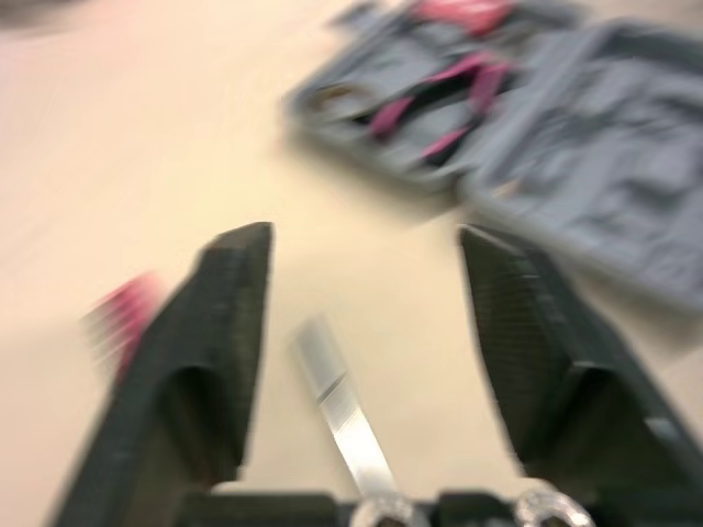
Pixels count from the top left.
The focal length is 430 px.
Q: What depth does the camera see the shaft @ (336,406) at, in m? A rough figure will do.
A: 0.19
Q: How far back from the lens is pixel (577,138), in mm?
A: 265
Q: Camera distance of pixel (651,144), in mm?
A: 258
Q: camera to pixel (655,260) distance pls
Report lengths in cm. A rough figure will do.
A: 20
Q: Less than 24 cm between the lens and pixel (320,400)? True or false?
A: True.
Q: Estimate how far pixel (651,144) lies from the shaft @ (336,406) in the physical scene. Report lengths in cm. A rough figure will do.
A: 24
